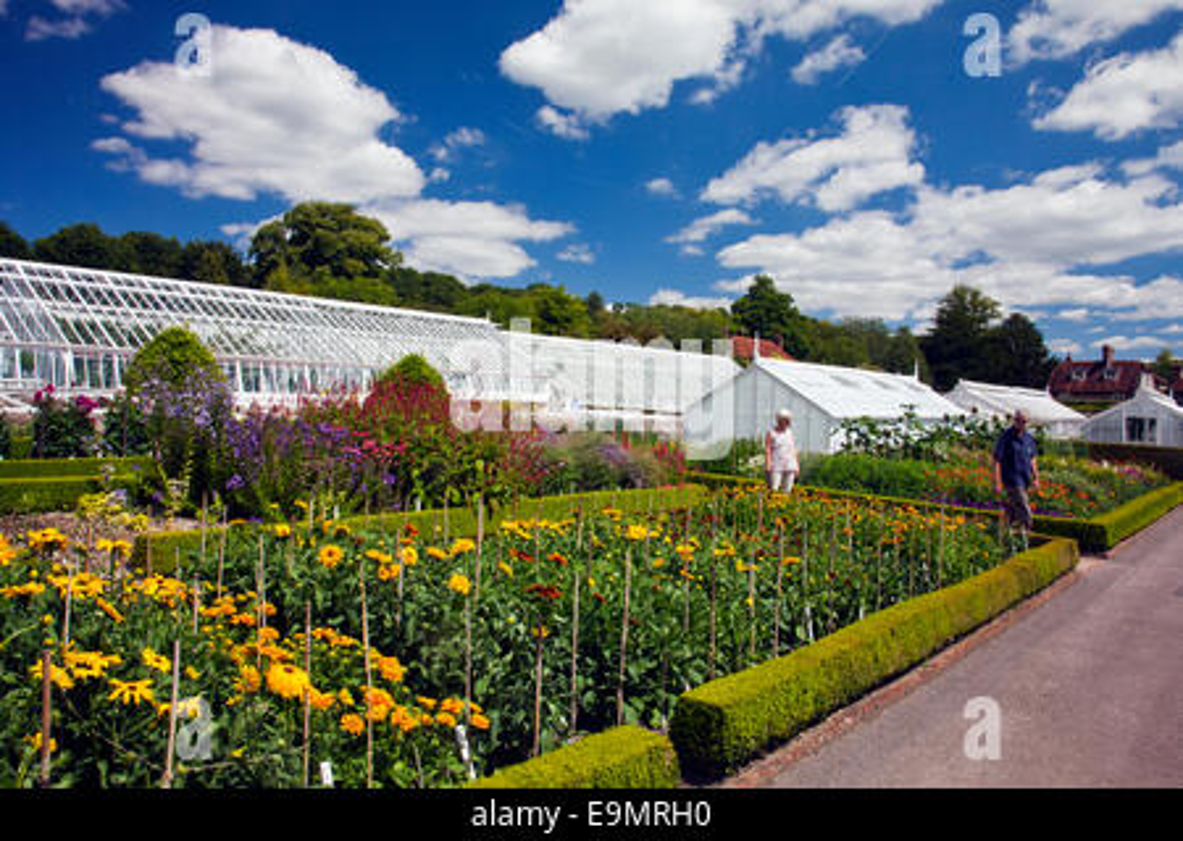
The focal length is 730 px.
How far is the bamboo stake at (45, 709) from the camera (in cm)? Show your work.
Edges: (45, 649), (44, 787)
Actual size ≈ 38.3 cm
Size in the image = √((45 - 44)² + (787 - 649)²) = 138 px
Depth = focal length × actual size / size in the image = 730 × 38.3 / 138 = 202.6 cm
